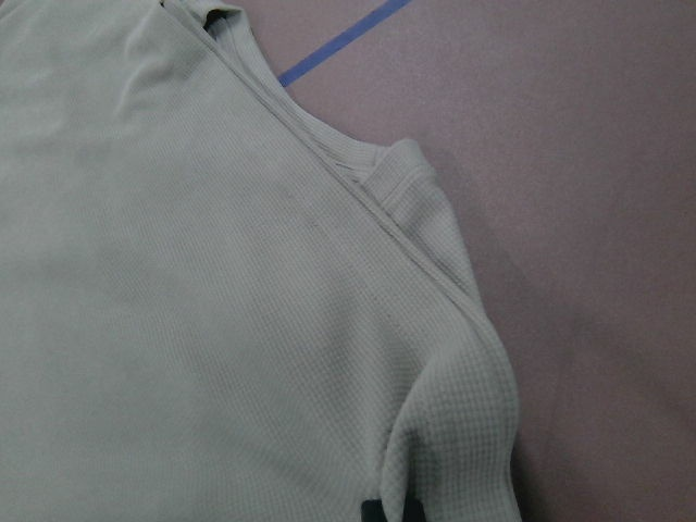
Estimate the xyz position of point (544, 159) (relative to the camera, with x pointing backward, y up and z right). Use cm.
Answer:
(-23.1, 4.6, 9.0)

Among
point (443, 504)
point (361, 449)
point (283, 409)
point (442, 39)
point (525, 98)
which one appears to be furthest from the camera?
point (442, 39)

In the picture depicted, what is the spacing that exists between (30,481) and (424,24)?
1.057 ft

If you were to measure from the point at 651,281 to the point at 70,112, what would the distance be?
0.365 m

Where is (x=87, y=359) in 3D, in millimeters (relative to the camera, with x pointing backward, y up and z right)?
(-273, -54, -142)

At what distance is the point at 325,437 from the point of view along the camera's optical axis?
0.210 m

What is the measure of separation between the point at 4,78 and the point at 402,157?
13.60 inches

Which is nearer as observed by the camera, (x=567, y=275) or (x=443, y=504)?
(x=443, y=504)

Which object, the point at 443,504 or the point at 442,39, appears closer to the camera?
the point at 443,504

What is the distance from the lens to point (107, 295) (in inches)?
11.07

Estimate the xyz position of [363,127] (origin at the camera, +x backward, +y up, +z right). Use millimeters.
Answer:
(-269, 70, 8)

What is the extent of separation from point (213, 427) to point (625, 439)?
0.173 metres

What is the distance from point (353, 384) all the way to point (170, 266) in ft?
0.412

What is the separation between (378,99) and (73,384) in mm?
226

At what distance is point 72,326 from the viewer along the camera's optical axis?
0.282m

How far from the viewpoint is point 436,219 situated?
234mm

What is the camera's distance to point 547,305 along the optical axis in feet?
0.685

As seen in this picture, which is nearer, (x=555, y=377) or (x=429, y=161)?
(x=555, y=377)

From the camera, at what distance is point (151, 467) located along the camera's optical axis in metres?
0.239

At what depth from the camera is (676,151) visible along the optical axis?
213mm

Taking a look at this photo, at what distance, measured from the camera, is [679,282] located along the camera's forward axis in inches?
7.70

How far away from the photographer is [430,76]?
0.874 ft

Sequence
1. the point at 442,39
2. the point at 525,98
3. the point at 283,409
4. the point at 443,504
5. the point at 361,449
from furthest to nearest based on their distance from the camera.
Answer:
the point at 442,39 > the point at 525,98 > the point at 283,409 > the point at 361,449 > the point at 443,504
